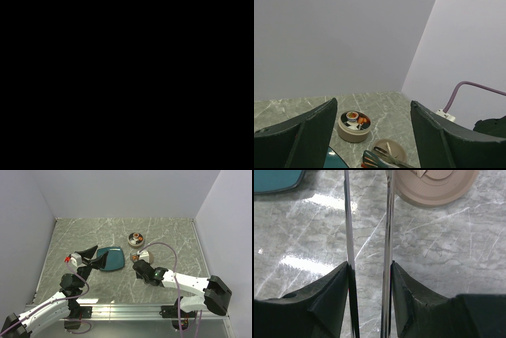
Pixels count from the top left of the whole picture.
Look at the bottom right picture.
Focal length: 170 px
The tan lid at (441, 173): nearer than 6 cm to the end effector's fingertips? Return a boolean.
false
